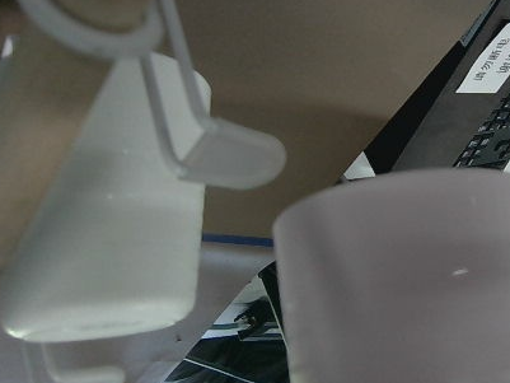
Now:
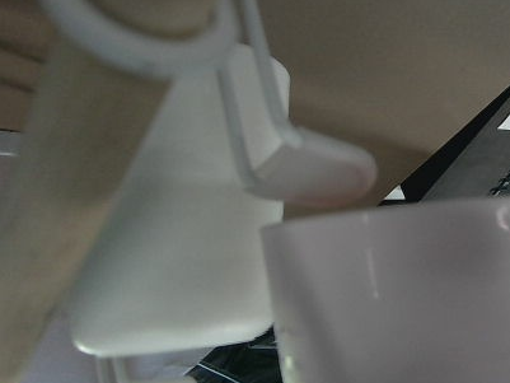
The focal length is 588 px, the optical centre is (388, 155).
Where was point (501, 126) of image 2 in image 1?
[459, 89]
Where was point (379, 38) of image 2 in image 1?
[313, 1]
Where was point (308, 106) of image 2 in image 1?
[251, 78]
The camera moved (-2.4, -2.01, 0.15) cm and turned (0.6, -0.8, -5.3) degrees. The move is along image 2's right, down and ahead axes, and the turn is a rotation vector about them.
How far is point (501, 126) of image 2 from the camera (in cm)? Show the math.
In image 1: (459, 89)
Lens distortion: small
With the camera's turn undone = (459, 89) rotated by (-0.6, 0.8, 5.3) degrees = (473, 102)
Disparity in x = 473 - 501 = -28 px
Pixels from centre = 473 - 388 = 85 px
Depth = (focal length * move right - pixels from centre * move ahead) / disparity = (588 * (-2.4) - 85 * 0.15) / (-28) = (-1411.2 - 12.75) / (-28) = -1423.95 / (-28) = 50.9 cm
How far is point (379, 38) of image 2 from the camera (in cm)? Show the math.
In image 1: (313, 1)
Lens distortion: small
With the camera's turn undone = (313, 1) rotated by (-0.6, 0.8, 5.3) degrees = (336, 2)
Disparity in x = 336 - 379 = -43 px
Pixels from centre = 336 - 388 = -52 px
Depth = (focal length * move right - pixels from centre * move ahead) / disparity = (588 * (-2.4) - (-52) * 0.15) / (-43) = (-1411.2 - (-7.8)) / (-43) = -1403.4 / (-43) = 32.6 cm
